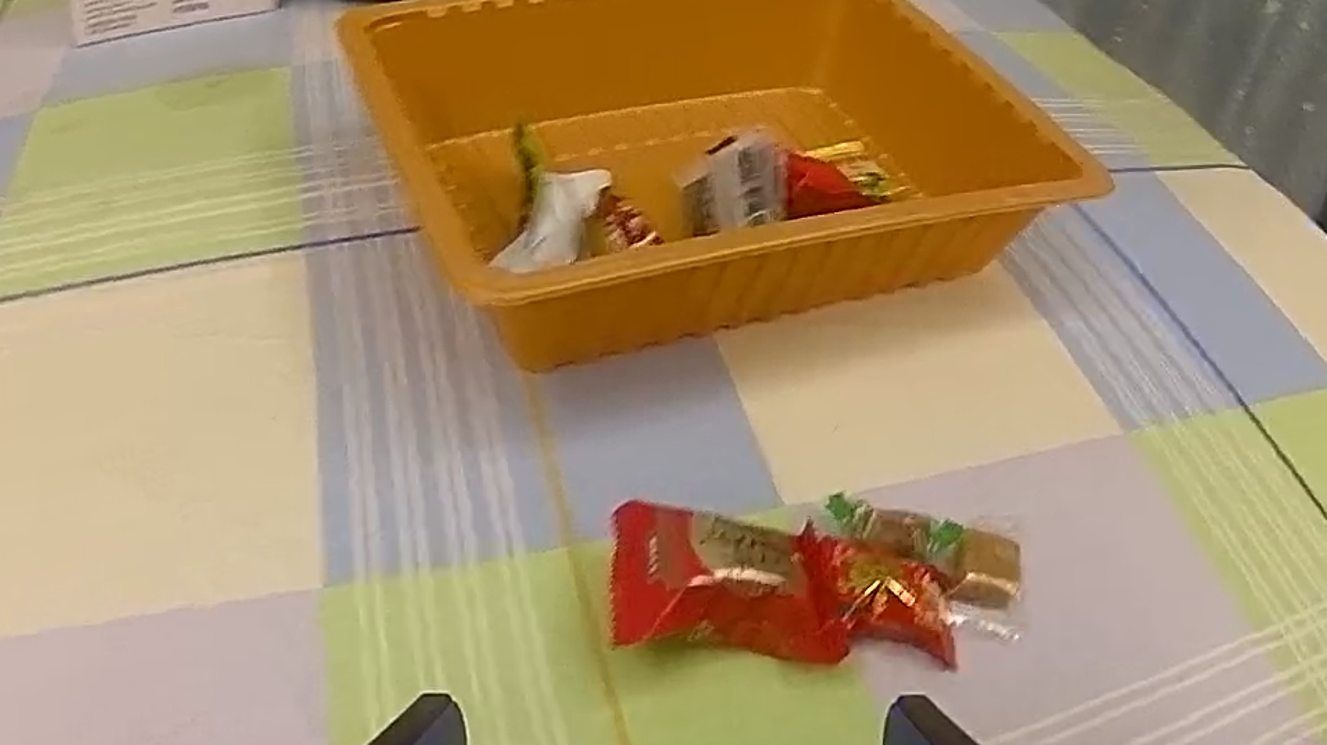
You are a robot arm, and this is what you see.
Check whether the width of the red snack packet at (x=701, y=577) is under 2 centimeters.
No.
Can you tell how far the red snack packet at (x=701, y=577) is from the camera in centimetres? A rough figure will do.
27 centimeters.
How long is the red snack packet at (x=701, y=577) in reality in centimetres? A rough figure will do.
6 centimeters.
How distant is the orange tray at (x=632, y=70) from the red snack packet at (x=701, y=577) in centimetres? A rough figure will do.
30 centimeters.
